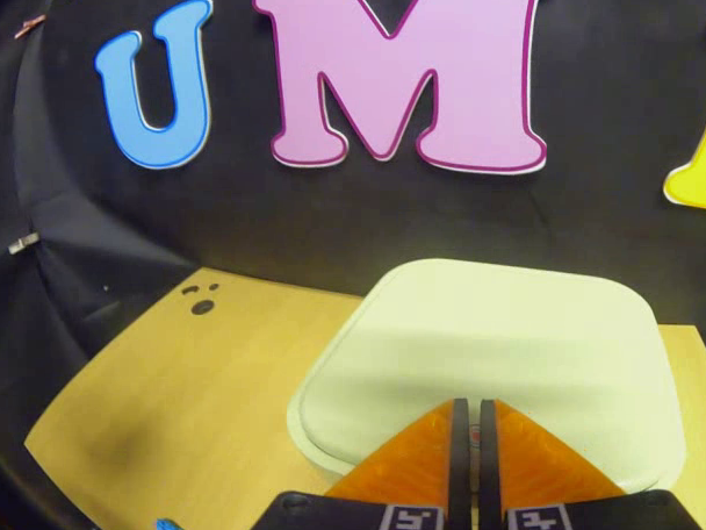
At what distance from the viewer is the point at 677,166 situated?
0.918ft

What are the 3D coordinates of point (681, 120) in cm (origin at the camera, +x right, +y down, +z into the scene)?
(32.6, -17.6, 24.3)

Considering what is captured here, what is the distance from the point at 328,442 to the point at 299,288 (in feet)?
2.15

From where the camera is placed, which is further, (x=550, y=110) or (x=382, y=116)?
(x=382, y=116)

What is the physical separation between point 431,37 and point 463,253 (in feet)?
1.09

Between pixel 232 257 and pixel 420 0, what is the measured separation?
646 mm

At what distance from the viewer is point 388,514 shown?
2.65 inches

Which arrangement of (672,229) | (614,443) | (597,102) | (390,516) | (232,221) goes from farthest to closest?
(232,221) > (672,229) > (597,102) > (614,443) > (390,516)

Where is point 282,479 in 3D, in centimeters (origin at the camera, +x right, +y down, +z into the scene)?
(-11.7, 30.4, 39.8)

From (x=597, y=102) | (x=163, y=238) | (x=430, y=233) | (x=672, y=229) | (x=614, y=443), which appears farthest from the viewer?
(x=163, y=238)

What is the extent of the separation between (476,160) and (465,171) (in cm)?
2.3

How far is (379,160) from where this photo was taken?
445 millimetres

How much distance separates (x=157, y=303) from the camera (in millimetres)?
833

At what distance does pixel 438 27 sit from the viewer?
299mm

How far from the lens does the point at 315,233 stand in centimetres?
60.5

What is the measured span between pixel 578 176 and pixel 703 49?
23.0 centimetres

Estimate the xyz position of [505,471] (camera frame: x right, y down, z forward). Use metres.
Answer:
(0.038, 0.070, 0.086)

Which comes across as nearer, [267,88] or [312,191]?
[267,88]

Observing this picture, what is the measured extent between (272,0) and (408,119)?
256mm

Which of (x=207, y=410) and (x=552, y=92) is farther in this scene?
(x=207, y=410)

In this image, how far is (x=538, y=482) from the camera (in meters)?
0.08

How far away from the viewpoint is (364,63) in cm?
35.9

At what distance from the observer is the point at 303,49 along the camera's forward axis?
372 millimetres
